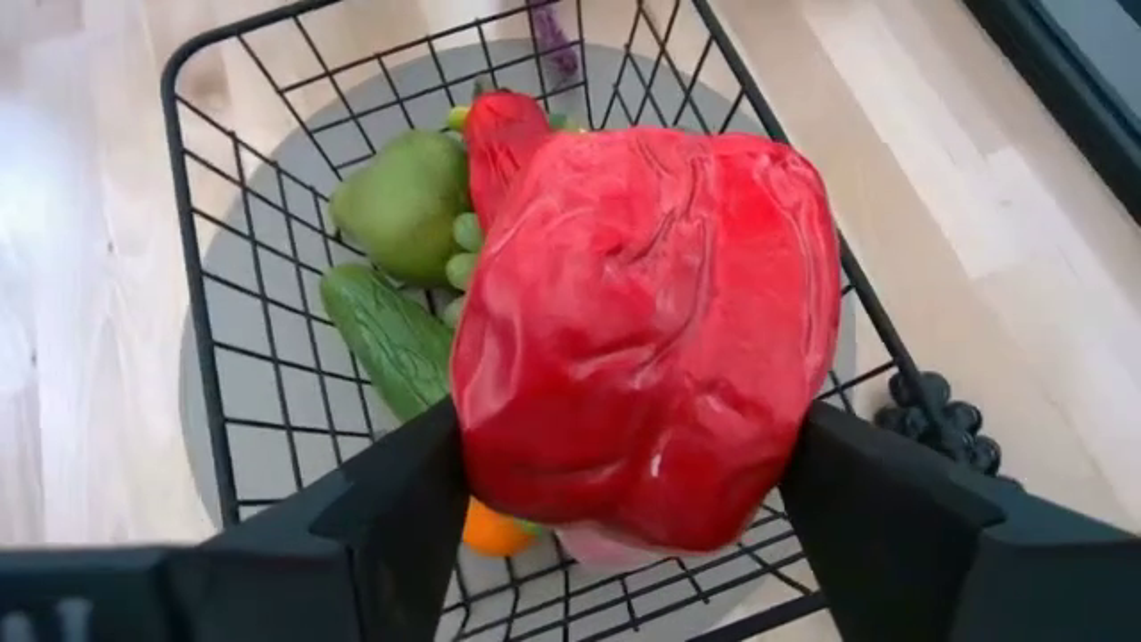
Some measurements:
The red pepper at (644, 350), compared to the cucumber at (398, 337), appears on the right side in the image.
toward the red pepper, the camera-relative depth direction for the cucumber: closer
